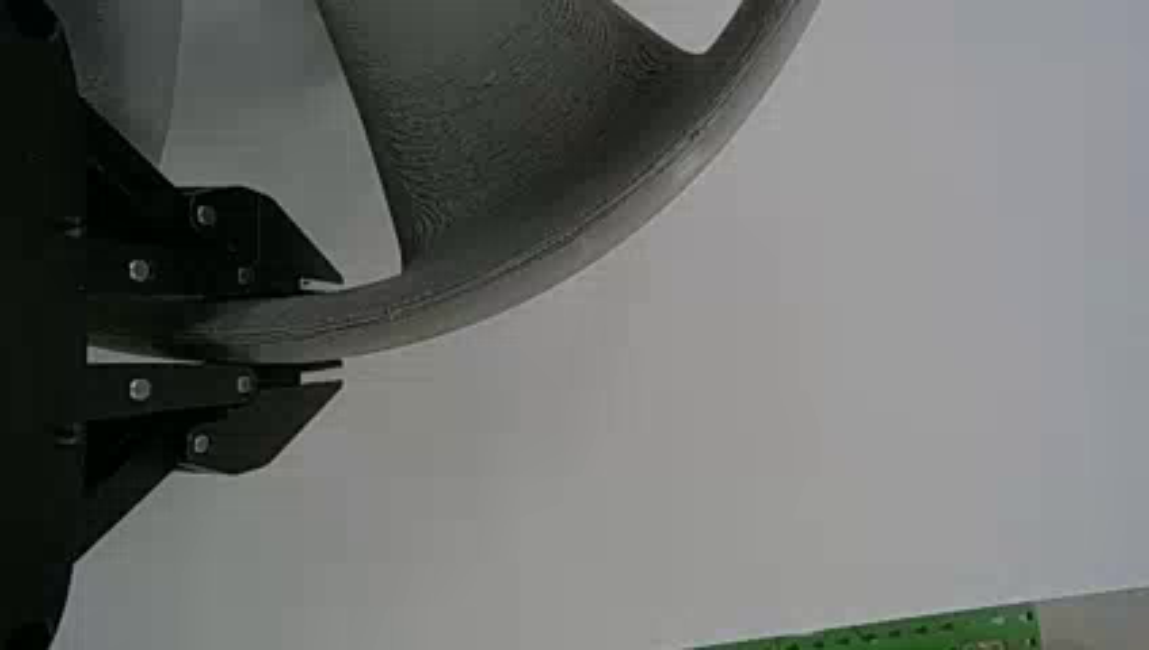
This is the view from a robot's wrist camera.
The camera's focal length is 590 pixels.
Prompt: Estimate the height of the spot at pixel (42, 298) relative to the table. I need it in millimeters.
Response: Around 177 millimetres.

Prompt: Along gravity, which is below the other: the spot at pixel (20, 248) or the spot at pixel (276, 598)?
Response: The spot at pixel (276, 598).

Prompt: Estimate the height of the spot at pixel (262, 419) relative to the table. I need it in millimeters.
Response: Around 127 millimetres.

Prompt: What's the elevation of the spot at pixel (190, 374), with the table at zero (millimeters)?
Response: Around 147 millimetres.

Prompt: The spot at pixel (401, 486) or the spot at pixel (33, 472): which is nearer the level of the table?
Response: The spot at pixel (401, 486).

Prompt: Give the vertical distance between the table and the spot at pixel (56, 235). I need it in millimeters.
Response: Around 175 millimetres.

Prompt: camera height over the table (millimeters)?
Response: Around 246 millimetres.

